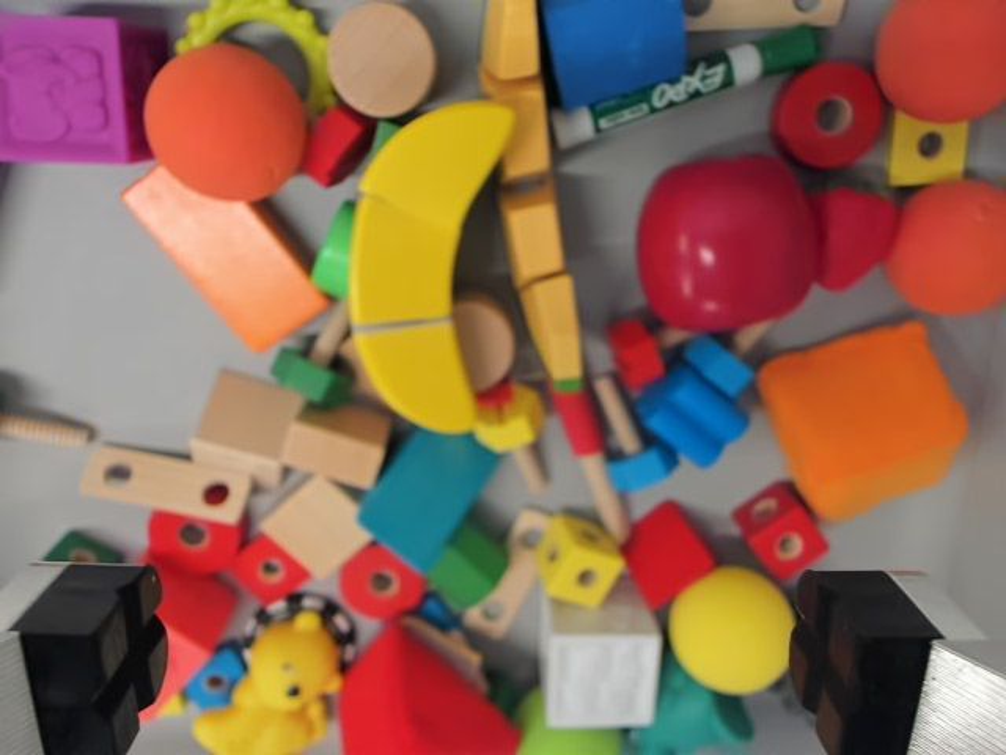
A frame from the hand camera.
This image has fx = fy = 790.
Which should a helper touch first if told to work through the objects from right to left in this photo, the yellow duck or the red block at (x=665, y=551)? The red block.
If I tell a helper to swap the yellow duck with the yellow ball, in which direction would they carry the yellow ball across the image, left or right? Left.
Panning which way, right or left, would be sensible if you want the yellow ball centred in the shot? Right.
